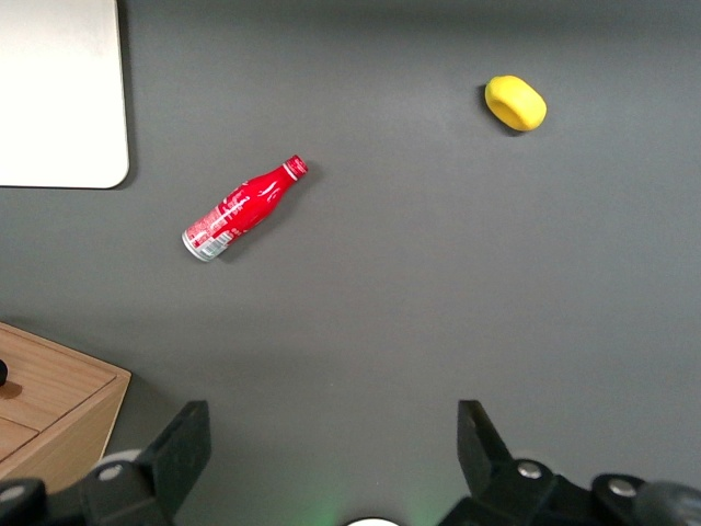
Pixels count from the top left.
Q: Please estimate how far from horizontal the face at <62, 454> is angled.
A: 85°.
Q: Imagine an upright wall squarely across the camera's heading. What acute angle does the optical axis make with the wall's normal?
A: 80°.
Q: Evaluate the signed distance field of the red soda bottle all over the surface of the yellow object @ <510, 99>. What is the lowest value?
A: 24.9 centimetres.
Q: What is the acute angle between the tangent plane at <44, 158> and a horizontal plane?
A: 1°.
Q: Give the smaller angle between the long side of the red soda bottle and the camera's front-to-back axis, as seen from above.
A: 53°.
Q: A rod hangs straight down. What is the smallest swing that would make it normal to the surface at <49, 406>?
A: 82°.
